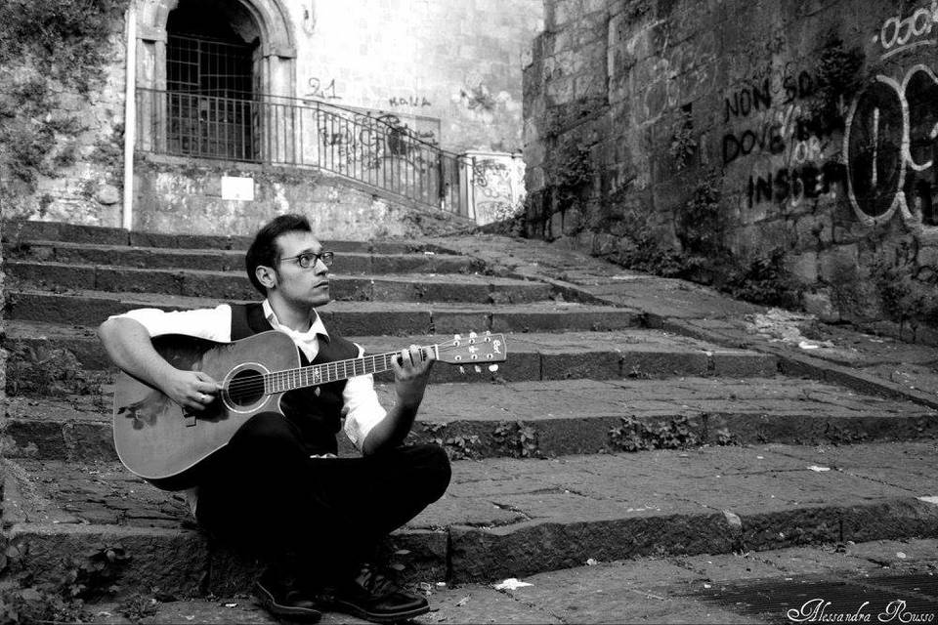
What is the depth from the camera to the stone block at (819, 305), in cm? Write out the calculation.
Opposite edges: (803, 293), (840, 320)
Physical size parallel to the image plane ≈ 37.5 cm
Apparent size = sqrt((840 - 803)^2 + (320 - 293)^2) = 46 px
Focal length ≈ 980 px
Depth = focal length * physical size / apparent size = 980 * 37.5 / 46 = 798.9 cm
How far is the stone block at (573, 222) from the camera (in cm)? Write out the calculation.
Opposite edges: (574, 208), (574, 236)
Physical size parallel to the image plane ≈ 33.1 cm
Apparent size = 236 - 208 = 28 px
Depth = focal length * physical size / apparent size = 980 * 33.1 / 28 = 1158.5 cm
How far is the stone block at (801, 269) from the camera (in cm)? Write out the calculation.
Opposite edges: (807, 251), (807, 283)
Physical size parallel to the image plane ≈ 27.0 cm
Apparent size = 283 - 251 = 32 px
Depth = focal length * physical size / apparent size = 980 * 27.0 / 32 = 826.9 cm
